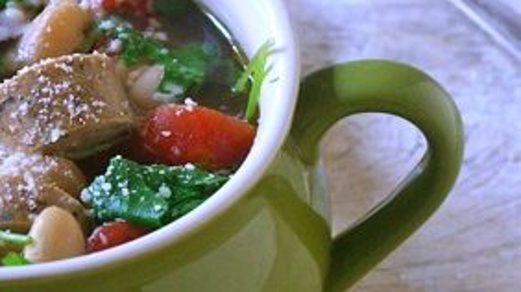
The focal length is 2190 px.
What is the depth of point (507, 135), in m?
0.476
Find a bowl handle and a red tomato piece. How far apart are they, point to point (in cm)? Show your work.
Bowl handle: at (420, 180), depth ≈ 39.0 cm
Red tomato piece: at (194, 137), depth ≈ 38.6 cm
Offset in the image plane ≈ 4.1 cm
Depth offset = 39.0 - 38.6 = 0.4 cm
Total distance = √(offset in the image plane² + depth offset²) = √(4.1² + 0.4²) = 4.1 cm
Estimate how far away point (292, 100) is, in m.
0.376
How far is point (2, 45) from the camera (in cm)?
41.6
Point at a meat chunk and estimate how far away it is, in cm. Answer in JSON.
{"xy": [58, 108], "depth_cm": 39.1}
